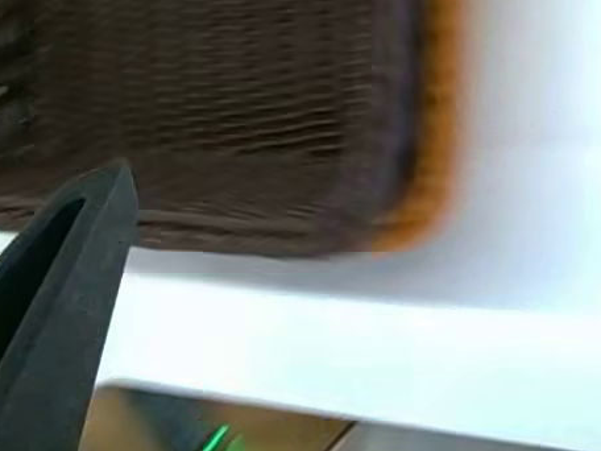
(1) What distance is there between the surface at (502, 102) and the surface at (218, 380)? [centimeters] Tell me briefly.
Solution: The real-world distance between the surface at (502, 102) and the surface at (218, 380) is approximately 19.3 cm.
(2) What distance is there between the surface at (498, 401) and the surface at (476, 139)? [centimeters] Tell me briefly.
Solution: The real-world distance between the surface at (498, 401) and the surface at (476, 139) is approximately 12.0 cm.
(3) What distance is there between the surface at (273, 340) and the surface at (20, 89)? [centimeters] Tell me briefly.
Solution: The real-world distance between the surface at (273, 340) and the surface at (20, 89) is approximately 19.9 cm.
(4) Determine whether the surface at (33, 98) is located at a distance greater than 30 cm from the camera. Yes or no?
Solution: yes
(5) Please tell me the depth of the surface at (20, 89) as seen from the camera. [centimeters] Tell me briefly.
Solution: Seen from the camera, the surface at (20, 89) lies at a depth of 46.9 cm.
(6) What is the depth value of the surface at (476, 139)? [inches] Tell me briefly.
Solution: The distance from the camera to the surface at (476, 139) is 15.4 in.
